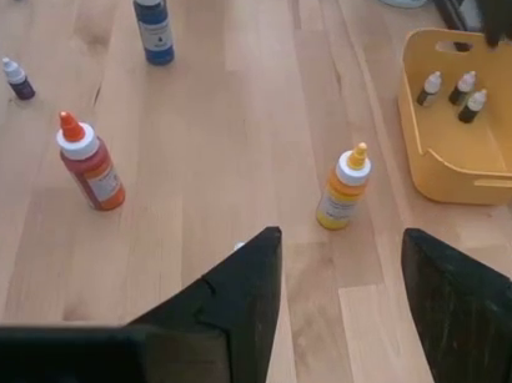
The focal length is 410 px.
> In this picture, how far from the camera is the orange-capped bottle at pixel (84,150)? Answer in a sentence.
The photo places the orange-capped bottle at pixel (84,150) at a depth of 31.4 centimeters.
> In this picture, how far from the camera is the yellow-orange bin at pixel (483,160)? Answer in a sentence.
The photo places the yellow-orange bin at pixel (483,160) at a depth of 47.8 centimeters.
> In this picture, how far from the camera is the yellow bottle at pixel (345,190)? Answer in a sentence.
The photo places the yellow bottle at pixel (345,190) at a depth of 34.6 centimeters.
